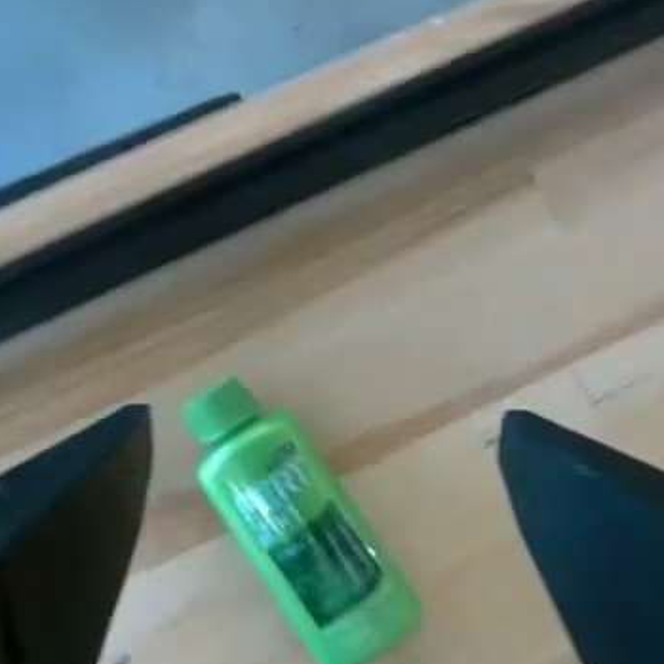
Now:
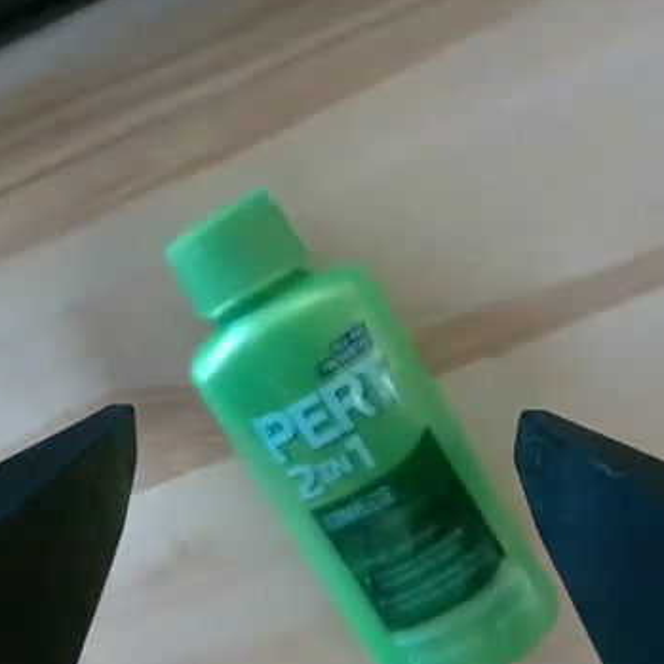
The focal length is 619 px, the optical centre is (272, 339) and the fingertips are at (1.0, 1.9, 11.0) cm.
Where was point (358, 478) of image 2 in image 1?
[293, 528]
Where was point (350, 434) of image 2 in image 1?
[287, 503]
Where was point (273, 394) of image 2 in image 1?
[243, 482]
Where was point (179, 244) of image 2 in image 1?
[191, 403]
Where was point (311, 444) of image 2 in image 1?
[265, 509]
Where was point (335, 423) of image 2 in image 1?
[278, 497]
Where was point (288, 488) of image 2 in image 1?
[254, 539]
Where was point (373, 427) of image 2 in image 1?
[300, 498]
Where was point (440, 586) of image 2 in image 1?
[346, 592]
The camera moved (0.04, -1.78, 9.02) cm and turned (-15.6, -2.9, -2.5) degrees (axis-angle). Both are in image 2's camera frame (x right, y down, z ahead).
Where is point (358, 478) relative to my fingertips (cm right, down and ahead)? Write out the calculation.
In image 1: (293, 528)
Lens distortion: small
Without the rotation = (293, 528) rotated by (15.6, 2.9, 2.5) degrees = (319, 356)
Shift in y = 356 - 478 = -122 px
Pixels from centre = 356 - 339 = 17 px
Depth = (focal length * move down - pixels from centre * move ahead) / shift = (619 * (-1.78) - 17 * 9.02) / (-122) = (-1101.82 - 153.34) / (-122) = -1255.16 / (-122) = 10.3 cm
Right of the camera = (x - centre x) * depth / focal length = (358 - 272) * 10.3 / 619 = 1.4 cm
Down from the camera = (y - centre y) * depth / focal length = (478 - 339) * 10.3 / 619 = 2.3 cm
Offset = (right, down, depth) - fingertips = (1.4, 2.3, 10.3) - (1.0, 1.9, 11.0) = (0.4, 0.4, -0.7) cm
Between the fingers? yes
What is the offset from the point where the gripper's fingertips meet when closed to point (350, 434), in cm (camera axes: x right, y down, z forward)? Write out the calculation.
In image 1: (287, 503)
Lens distortion: small
Without the rotation = (287, 503) rotated by (15.6, 2.9, 2.5) degrees = (314, 332)
Shift in y = 332 - 434 = -102 px
Pixels from centre = 332 - 339 = -7 px
Depth = (focal length * move down - pixels from centre * move ahead) / shift = (619 * (-1.78) - (-7) * 9.02) / (-102) = (-1101.82 - (-63.14)) / (-102) = -1038.68 / (-102) = 10.2 cm
Right of the camera = (x - centre x) * depth / focal length = (350 - 272) * 10.2 / 619 = 1.3 cm
Down from the camera = (y - centre y) * depth / focal length = (434 - 339) * 10.2 / 619 = 1.6 cm
Offset = (right, down, depth) - fingertips = (1.3, 1.6, 10.2) - (1.0, 1.9, 11.0) = (0.3, -0.3, -0.8) cm
Between the fingers? yes
